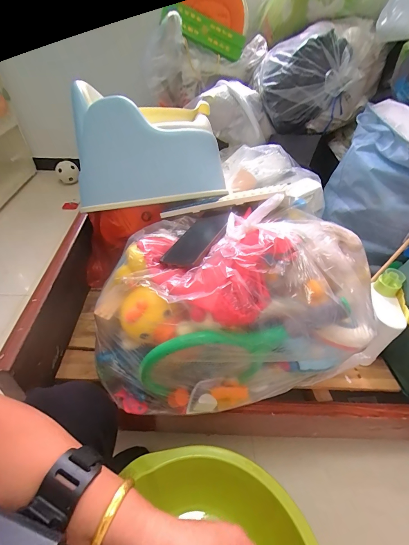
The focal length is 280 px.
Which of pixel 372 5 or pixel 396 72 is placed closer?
pixel 396 72

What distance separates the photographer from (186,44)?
110.4cm

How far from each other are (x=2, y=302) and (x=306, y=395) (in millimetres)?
1121

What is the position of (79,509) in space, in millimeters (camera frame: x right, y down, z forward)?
(-102, 193, 225)

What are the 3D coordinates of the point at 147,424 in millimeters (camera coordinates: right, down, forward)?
(-130, 345, 629)

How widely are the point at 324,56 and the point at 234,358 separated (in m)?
0.932

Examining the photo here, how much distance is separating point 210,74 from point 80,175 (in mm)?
898

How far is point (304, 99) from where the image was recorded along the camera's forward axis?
888mm

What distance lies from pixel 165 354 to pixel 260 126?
0.907 metres

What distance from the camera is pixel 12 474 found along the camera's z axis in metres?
0.232

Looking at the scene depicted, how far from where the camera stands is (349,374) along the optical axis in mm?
645

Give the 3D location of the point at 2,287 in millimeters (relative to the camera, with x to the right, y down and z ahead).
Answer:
(-817, 62, 1120)

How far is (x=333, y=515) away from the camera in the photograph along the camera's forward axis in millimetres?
643

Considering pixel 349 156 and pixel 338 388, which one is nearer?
pixel 338 388

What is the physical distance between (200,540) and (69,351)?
502 millimetres

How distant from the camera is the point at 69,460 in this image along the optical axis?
0.245 metres

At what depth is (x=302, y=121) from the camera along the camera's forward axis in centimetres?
94.6

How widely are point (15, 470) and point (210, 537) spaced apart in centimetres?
17.0

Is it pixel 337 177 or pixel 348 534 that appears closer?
pixel 348 534

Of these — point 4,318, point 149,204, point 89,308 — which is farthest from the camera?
point 4,318

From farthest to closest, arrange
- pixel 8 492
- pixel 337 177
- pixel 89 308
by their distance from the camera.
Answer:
pixel 337 177, pixel 89 308, pixel 8 492

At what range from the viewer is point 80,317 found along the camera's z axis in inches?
26.95

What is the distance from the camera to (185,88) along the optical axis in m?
1.147
